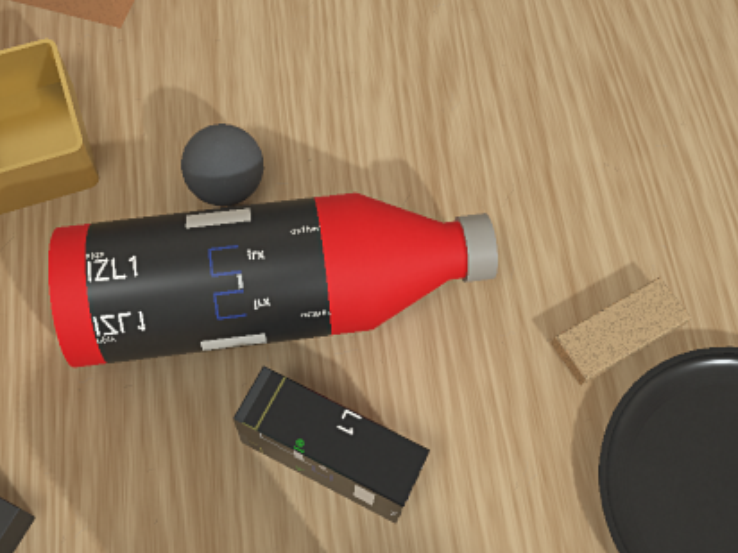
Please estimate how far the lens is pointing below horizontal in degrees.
~66°

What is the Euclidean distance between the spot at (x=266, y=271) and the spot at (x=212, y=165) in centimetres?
~7.3 centimeters

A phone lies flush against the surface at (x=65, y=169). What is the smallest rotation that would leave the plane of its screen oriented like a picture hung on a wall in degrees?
~0°

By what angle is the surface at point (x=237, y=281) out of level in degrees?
~28°

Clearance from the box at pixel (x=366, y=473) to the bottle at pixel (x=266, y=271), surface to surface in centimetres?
~1.5 centimeters

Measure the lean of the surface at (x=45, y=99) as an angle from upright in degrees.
~90°

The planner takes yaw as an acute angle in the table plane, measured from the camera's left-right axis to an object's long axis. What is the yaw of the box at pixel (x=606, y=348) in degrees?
~31°

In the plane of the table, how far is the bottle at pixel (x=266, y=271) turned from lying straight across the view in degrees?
~9°

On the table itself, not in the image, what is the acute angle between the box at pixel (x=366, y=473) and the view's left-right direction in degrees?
~27°

